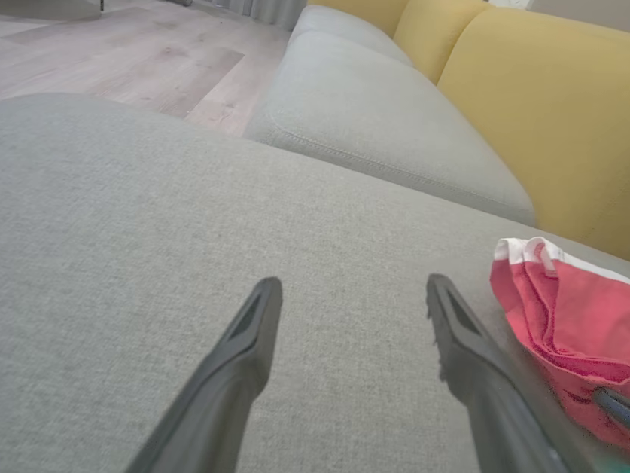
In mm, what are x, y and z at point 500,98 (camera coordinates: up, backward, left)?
(384, -989, -514)

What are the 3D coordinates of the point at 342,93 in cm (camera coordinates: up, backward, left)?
(29.0, -75.9, -5.6)

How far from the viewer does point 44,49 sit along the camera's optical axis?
141.3 cm

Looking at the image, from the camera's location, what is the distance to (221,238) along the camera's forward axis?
264 mm

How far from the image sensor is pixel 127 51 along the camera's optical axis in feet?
5.462

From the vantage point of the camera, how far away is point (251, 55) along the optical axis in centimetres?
227.6

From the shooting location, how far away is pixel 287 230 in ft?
0.950

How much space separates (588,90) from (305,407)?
0.832 metres

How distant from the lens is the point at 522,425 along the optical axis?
0.189ft

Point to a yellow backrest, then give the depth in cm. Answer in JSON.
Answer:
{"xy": [585, 120], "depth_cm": 66.9}

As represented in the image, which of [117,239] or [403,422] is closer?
[403,422]

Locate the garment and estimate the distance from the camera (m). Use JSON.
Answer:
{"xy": [585, 322], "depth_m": 0.221}

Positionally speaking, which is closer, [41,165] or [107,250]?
[107,250]

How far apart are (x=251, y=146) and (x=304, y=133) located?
0.190 meters

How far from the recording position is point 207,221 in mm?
274

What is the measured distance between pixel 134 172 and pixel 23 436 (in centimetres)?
20.7

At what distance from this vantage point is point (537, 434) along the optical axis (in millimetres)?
55

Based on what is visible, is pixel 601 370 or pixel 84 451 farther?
pixel 601 370

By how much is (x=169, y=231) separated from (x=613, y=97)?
77.4cm
